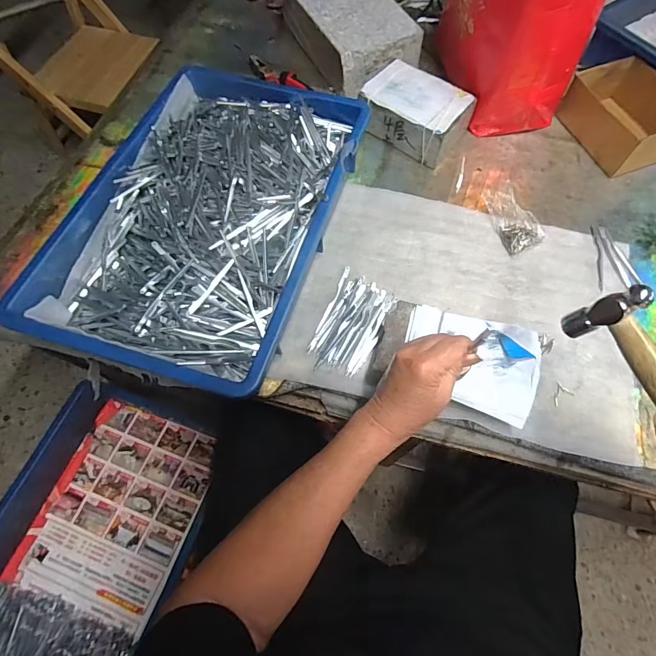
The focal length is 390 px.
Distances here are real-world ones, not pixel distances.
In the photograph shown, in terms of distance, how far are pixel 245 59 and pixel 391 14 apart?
25.5cm

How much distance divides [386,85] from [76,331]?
19.76 inches

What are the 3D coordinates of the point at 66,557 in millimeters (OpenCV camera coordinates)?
(-380, 334, 624)

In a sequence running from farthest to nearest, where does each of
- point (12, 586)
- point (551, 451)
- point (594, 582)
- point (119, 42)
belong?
point (119, 42)
point (594, 582)
point (12, 586)
point (551, 451)

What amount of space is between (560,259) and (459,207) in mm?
151

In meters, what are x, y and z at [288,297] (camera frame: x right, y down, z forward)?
(-0.039, -0.033, 0.414)

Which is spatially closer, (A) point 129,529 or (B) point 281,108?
(B) point 281,108

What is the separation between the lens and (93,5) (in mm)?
985

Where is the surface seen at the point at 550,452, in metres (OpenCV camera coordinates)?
(0.234, 0.130, 0.398)

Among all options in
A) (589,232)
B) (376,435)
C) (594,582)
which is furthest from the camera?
(594,582)

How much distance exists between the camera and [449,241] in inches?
20.15

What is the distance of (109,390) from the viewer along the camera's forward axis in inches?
28.18

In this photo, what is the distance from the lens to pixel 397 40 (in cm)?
55.6

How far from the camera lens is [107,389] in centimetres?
71.5

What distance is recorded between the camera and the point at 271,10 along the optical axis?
705mm

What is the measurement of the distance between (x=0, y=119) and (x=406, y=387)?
1.671 meters

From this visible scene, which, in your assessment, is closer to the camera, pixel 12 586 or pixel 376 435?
pixel 376 435

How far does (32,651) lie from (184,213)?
0.586 meters

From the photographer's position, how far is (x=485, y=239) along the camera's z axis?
20.13 inches

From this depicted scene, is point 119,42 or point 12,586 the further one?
point 119,42

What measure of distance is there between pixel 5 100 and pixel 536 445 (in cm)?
187.0

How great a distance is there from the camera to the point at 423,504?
85.8 cm

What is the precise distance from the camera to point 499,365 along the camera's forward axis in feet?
1.314
